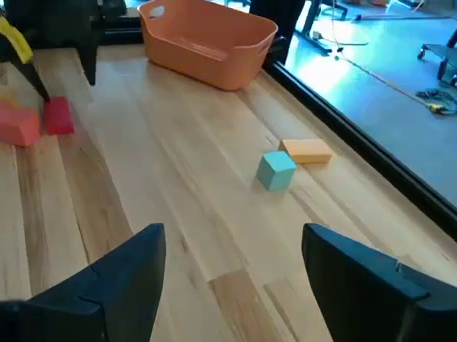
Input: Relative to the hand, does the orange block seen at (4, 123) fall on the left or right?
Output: left
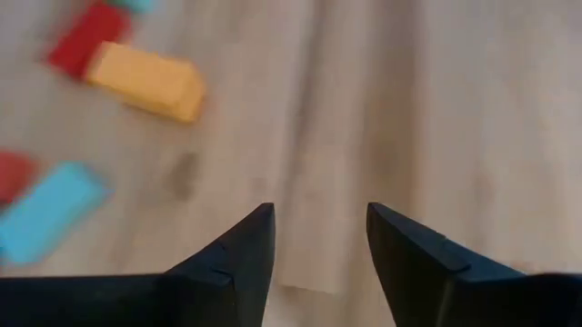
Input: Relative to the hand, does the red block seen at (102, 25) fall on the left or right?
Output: left
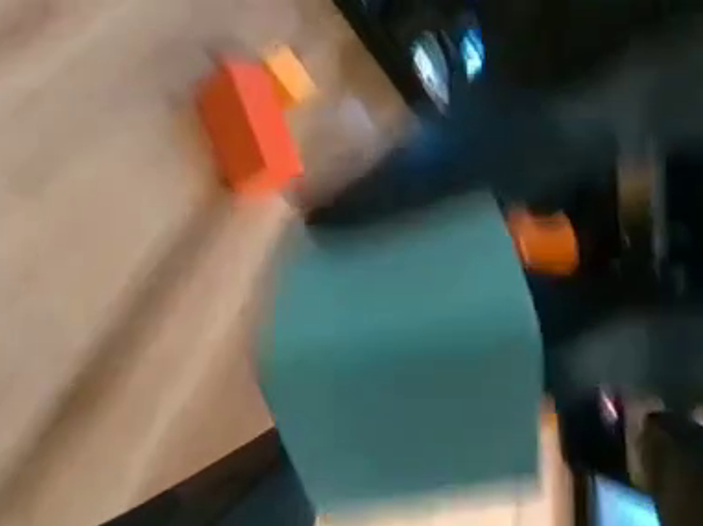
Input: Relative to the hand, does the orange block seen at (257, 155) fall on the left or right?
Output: left
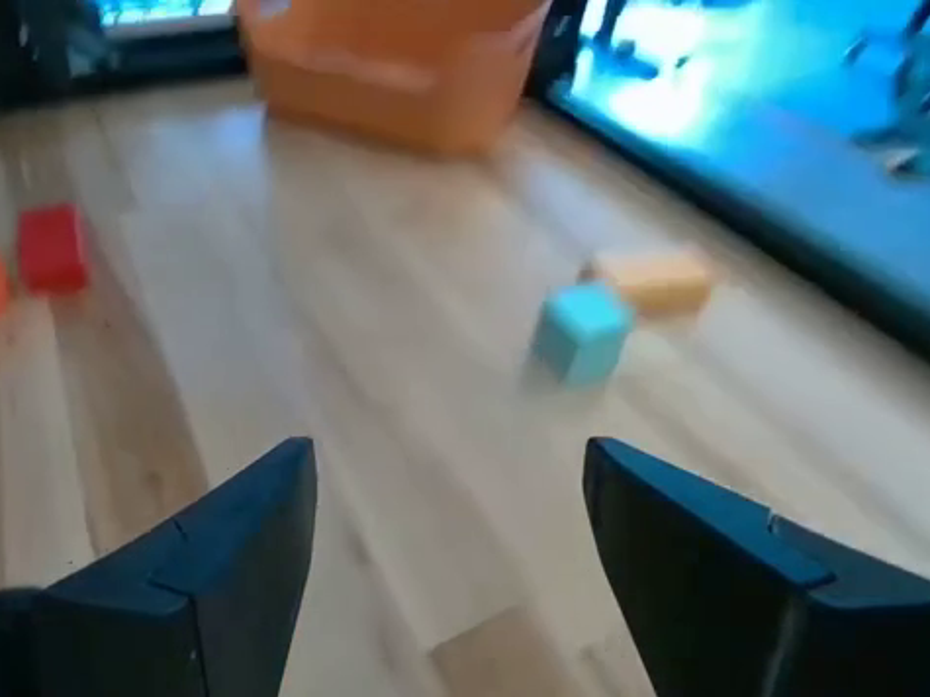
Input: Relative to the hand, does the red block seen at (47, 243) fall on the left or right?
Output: left
